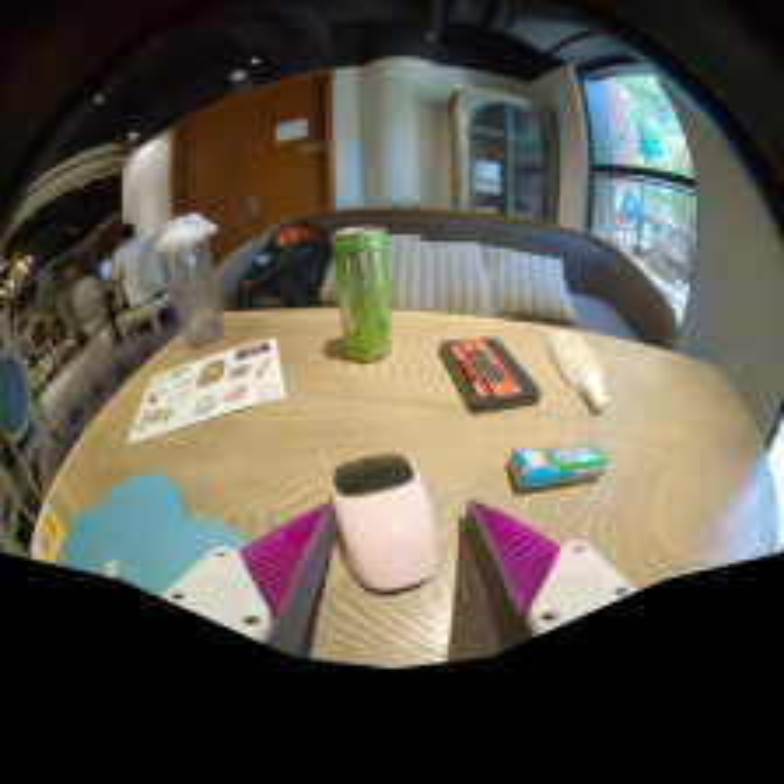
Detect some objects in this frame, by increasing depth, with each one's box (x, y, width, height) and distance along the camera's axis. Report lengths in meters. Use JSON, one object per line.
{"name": "pink computer mouse", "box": [332, 455, 106, 137], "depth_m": 0.161}
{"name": "green drink can", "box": [332, 228, 60, 132], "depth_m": 0.280}
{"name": "black cassette tape", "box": [441, 340, 101, 73], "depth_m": 0.312}
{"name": "clear plastic cup", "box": [154, 214, 70, 136], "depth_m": 0.314}
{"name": "white correction bottle", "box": [550, 329, 56, 84], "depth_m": 0.343}
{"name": "sticker sheet", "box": [130, 340, 154, 104], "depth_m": 0.351}
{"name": "striped pillow", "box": [483, 245, 95, 81], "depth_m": 0.983}
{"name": "striped pillow", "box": [388, 242, 109, 76], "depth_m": 1.020}
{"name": "gray sofa", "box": [217, 210, 462, 140], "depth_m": 1.082}
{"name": "striped pillow", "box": [318, 234, 102, 70], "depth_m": 1.123}
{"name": "black backpack", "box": [234, 224, 98, 84], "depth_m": 1.132}

